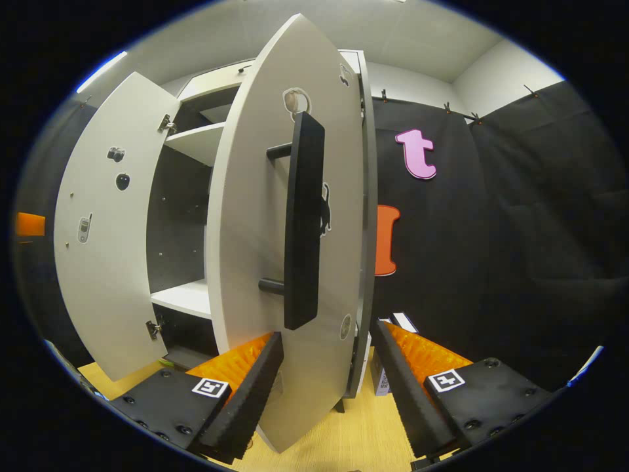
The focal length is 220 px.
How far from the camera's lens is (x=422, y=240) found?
76.2 centimetres

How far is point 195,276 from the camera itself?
61.0 centimetres

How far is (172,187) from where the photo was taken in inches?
18.71

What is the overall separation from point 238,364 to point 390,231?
0.767 meters

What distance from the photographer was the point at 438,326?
0.749 m

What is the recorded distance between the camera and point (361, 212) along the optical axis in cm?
31.9

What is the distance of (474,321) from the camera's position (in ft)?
2.385

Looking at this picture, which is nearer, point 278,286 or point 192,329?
point 278,286

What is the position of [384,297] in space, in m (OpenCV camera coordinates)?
(0.279, 0.281, 0.770)

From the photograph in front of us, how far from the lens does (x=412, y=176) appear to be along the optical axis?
769 millimetres

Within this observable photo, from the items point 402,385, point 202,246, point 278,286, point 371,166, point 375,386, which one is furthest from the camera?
point 202,246

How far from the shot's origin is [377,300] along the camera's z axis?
77.2 centimetres

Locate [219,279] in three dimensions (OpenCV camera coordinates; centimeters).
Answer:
(-6.2, 3.1, 12.2)

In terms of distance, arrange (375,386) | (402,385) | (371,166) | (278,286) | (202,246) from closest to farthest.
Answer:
(402,385), (278,286), (371,166), (375,386), (202,246)

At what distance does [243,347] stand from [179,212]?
1.844ft

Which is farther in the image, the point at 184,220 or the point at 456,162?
the point at 456,162

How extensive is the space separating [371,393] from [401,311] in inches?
16.17

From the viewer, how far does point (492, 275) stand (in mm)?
693

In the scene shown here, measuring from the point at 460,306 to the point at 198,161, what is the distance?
1247 millimetres

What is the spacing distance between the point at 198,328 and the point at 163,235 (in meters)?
0.397

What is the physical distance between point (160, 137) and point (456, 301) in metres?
1.257

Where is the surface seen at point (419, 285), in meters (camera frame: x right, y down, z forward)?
(0.428, 0.229, 0.760)

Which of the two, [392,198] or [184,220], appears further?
[392,198]
